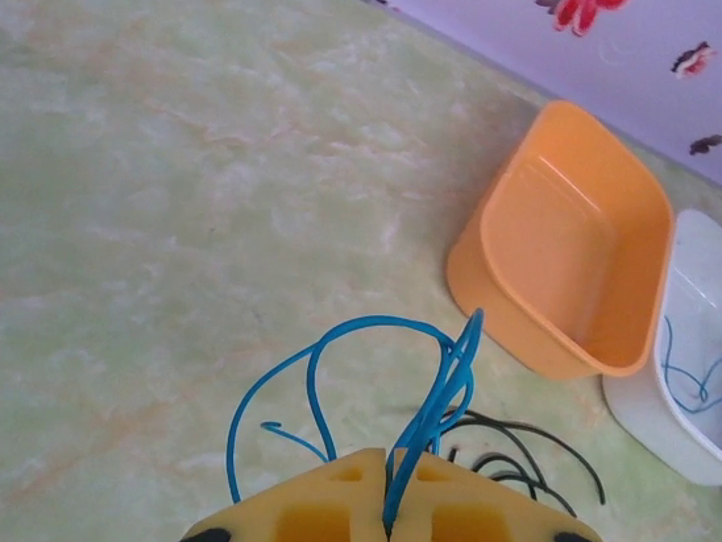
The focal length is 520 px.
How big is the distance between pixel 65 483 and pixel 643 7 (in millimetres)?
628

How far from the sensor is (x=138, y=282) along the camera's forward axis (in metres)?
0.299

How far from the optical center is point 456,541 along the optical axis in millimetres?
68

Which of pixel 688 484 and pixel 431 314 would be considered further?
pixel 688 484

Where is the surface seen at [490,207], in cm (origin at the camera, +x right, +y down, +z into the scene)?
(9.0, -4.4, 35.6)

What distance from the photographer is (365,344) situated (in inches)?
13.60

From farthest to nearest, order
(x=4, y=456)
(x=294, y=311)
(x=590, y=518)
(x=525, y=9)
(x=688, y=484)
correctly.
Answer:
(x=525, y=9) → (x=688, y=484) → (x=590, y=518) → (x=294, y=311) → (x=4, y=456)

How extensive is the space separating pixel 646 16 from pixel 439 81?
0.236 m

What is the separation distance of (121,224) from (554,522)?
302mm

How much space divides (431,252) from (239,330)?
166 millimetres

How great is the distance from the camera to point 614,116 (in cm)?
63.8

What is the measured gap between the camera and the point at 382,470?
0.251 feet

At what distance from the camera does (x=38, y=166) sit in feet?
0.993

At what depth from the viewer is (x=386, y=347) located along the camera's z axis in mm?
351

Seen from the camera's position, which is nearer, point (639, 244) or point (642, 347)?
point (642, 347)

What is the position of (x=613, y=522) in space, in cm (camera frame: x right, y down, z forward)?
(18.8, 18.8, 37.1)

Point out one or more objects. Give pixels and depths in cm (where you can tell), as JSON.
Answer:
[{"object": "black cable", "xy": [534, 427]}, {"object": "looping blue cable", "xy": [381, 318]}, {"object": "orange tray", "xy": [561, 249], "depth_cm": 47.0}]

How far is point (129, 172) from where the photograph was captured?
12.79 inches
